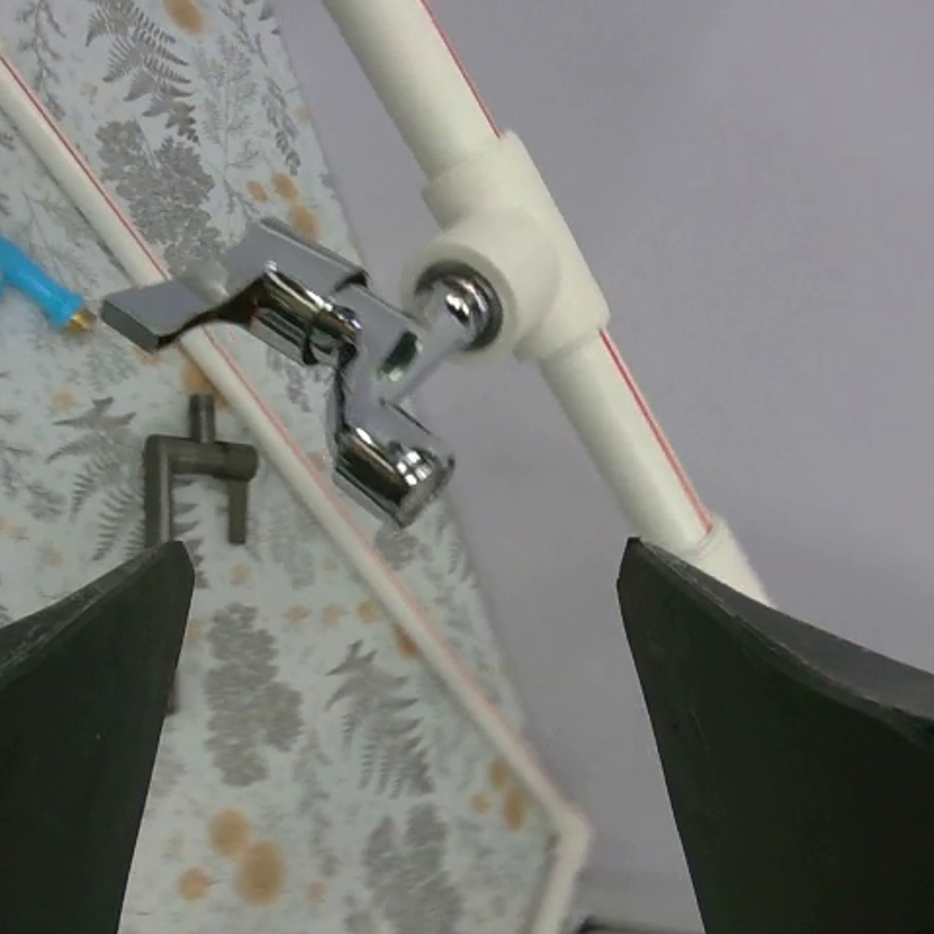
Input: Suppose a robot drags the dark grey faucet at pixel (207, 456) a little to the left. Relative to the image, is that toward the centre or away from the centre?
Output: Away from the centre.
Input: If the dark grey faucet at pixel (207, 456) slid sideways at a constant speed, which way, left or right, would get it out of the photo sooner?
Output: Left.
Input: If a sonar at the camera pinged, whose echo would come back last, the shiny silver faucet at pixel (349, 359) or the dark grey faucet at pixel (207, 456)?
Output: The dark grey faucet.
